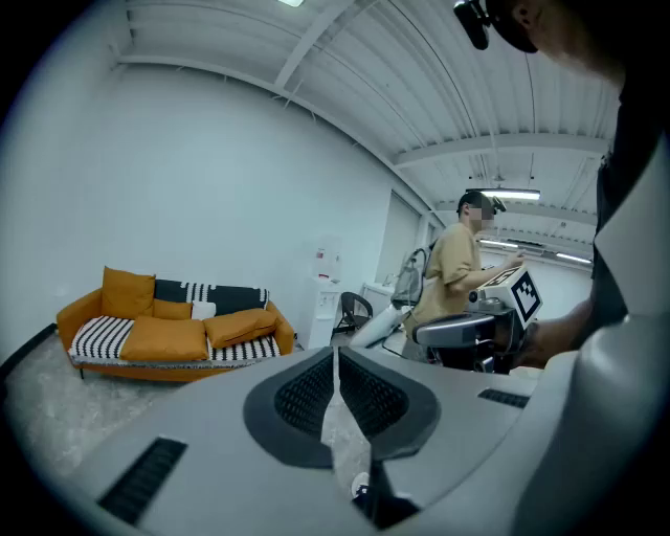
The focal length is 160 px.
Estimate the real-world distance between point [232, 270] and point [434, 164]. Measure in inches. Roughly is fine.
approximately 127 inches
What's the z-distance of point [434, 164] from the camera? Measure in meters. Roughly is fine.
approximately 2.07 meters
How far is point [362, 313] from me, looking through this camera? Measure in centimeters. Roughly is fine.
approximately 239 centimeters
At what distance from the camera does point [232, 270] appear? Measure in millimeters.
approximately 1336 millimeters
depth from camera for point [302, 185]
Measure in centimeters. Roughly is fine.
approximately 160 centimeters
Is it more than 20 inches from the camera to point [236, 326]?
yes
